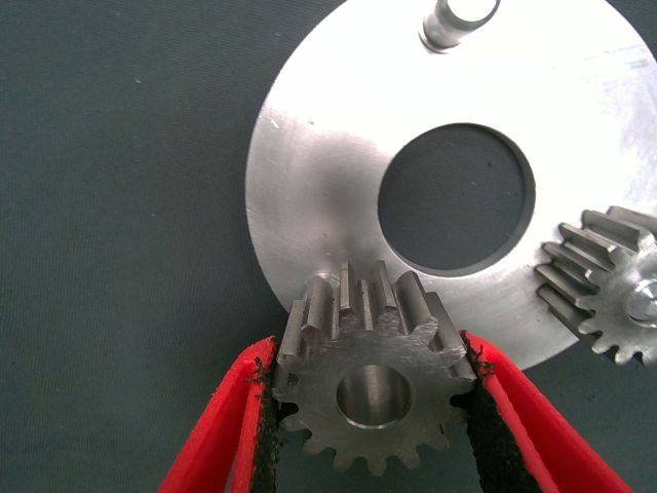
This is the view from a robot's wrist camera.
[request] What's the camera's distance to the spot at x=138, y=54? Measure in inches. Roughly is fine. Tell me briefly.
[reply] 5 inches or so.
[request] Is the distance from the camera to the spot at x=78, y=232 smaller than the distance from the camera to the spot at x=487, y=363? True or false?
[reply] False
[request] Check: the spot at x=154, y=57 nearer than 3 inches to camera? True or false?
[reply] False
